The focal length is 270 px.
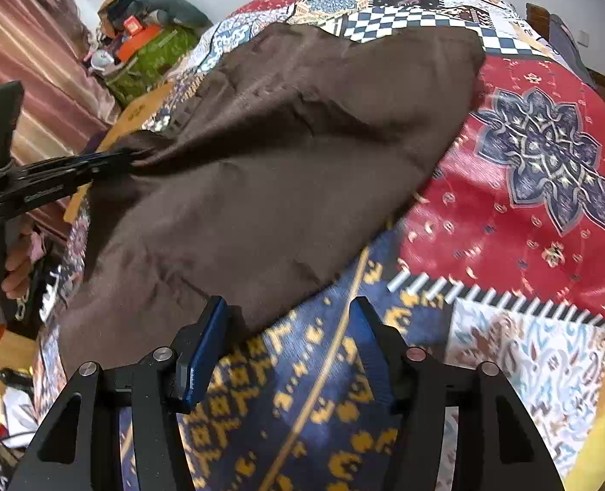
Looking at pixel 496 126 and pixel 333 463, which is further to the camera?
pixel 496 126

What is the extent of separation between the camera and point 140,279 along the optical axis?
0.486ft

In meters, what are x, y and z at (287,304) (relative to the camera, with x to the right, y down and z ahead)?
(-0.007, 0.029, 0.129)

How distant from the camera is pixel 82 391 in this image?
47 millimetres

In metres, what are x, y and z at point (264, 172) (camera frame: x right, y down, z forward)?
(-0.023, -0.044, 0.157)

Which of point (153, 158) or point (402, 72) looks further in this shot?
point (153, 158)

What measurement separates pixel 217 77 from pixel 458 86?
213 mm

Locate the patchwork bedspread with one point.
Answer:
(530,220)

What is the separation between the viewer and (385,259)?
0.133 meters

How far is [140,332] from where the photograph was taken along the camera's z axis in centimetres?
13.2

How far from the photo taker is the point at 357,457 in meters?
0.082

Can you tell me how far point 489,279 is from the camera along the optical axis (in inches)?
4.38

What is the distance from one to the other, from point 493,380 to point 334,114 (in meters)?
0.144

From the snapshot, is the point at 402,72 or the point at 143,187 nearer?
the point at 402,72

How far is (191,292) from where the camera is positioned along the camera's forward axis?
140 mm

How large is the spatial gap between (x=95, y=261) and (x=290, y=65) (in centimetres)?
23.5

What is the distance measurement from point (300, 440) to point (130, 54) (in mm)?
1661

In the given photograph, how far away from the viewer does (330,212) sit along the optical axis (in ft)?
0.452
